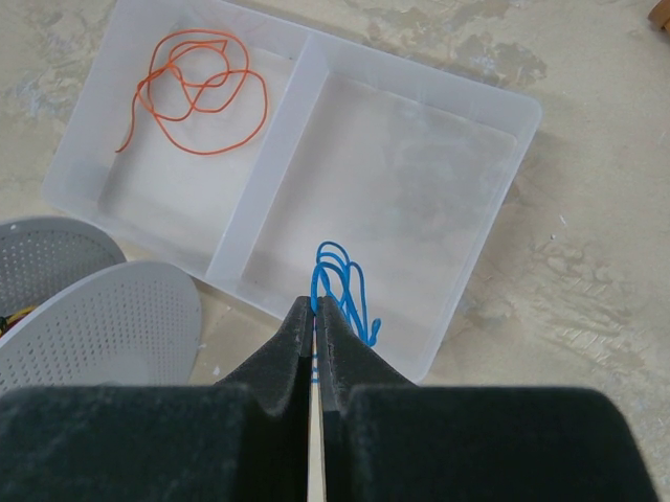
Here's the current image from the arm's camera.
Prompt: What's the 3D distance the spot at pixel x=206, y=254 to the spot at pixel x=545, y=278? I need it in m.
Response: ~0.239 meters

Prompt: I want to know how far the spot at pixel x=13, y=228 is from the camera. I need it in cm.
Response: 21.8 centimeters.

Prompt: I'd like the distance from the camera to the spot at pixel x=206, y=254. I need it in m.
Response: It's 0.343 meters away.

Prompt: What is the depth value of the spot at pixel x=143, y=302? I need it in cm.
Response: Close to 24.1 centimeters.

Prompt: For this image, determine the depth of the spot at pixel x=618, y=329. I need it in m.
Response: That's 0.286 meters.

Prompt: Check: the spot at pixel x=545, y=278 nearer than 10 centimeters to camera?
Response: Nope

